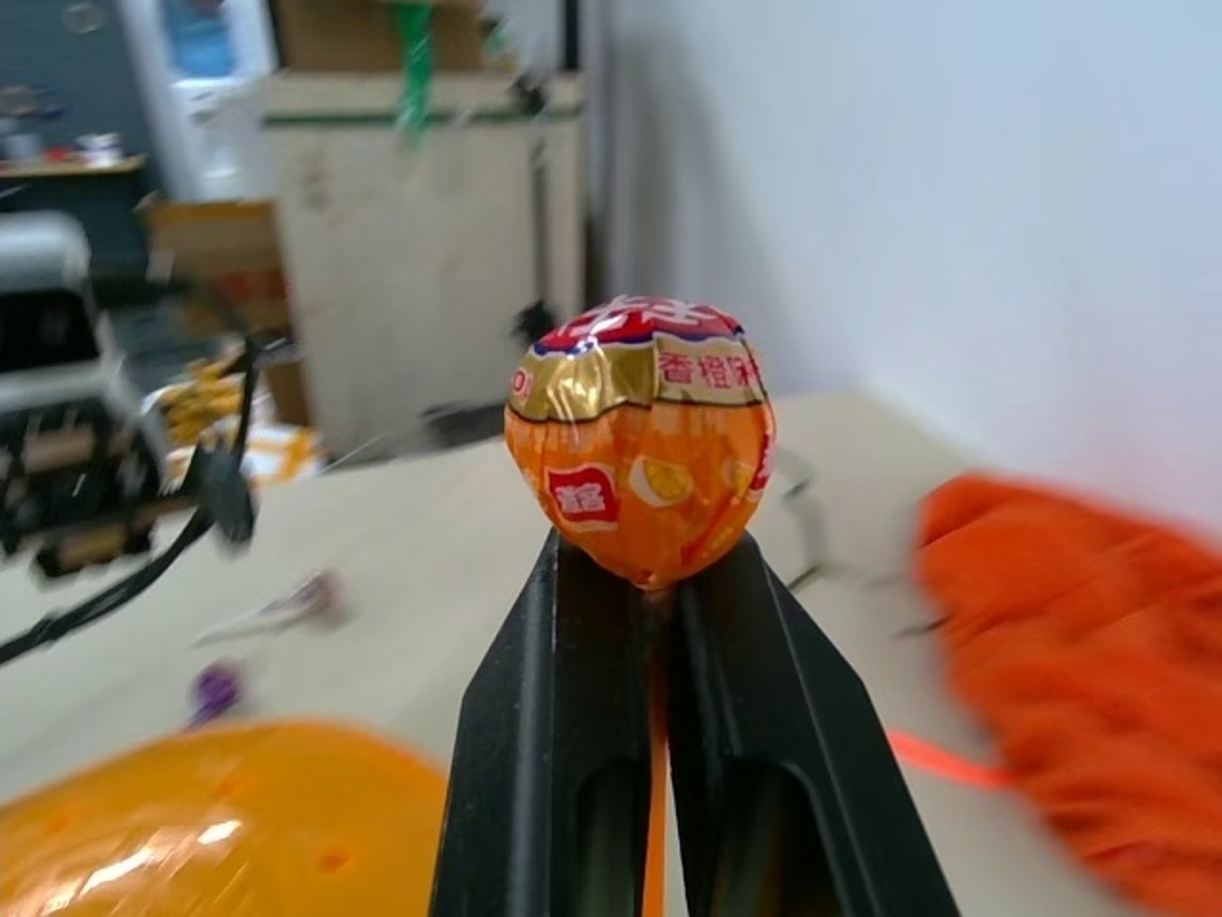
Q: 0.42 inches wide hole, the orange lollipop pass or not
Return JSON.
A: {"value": false}
